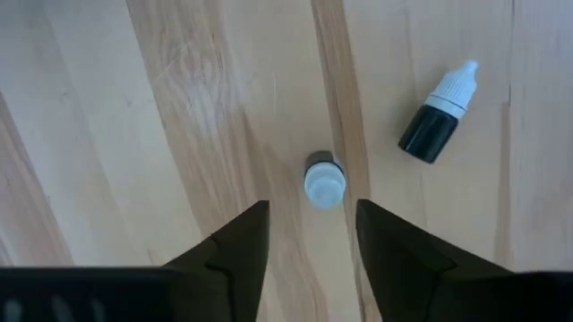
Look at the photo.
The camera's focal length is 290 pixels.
To slide the white cap located at (325, 182) until it touches the small white-capped bottle located at (432, 125), which way, left or right, must the white cap located at (325, 182) be pushed as seen in the image?
A. right B. left
A

Scanning upward from the bottom edge of the image, which of the small white-capped bottle located at (432, 125) or the white cap located at (325, 182) do you hit last?
A. the small white-capped bottle B. the white cap
A

After turning this image a quarter turn clockwise, is the small white-capped bottle located at (432, 125) above or below the white cap located at (325, 182)?
A. below B. above
A

